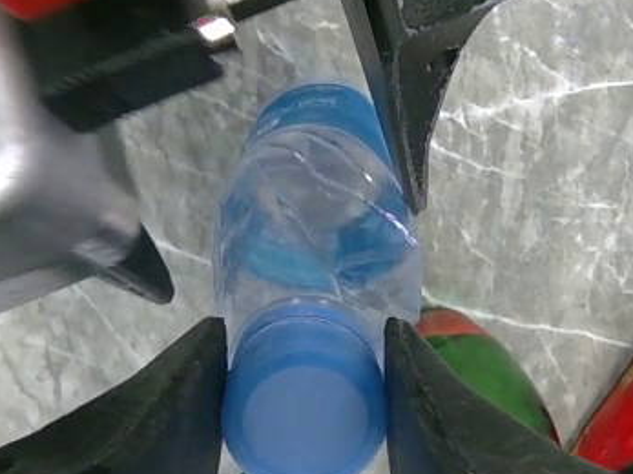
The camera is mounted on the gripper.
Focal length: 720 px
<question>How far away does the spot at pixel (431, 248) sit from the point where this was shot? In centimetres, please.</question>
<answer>I'd estimate 37.6cm.</answer>
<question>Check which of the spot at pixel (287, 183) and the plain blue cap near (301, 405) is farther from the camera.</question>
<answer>Looks like the spot at pixel (287, 183).</answer>
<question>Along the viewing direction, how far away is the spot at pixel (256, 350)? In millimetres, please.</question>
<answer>136mm, roughly.</answer>
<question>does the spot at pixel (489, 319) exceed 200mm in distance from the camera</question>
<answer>yes</answer>
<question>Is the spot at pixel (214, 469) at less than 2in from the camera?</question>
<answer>no</answer>
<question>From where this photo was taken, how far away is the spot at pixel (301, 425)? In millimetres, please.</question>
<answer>Somewhere near 133mm.</answer>
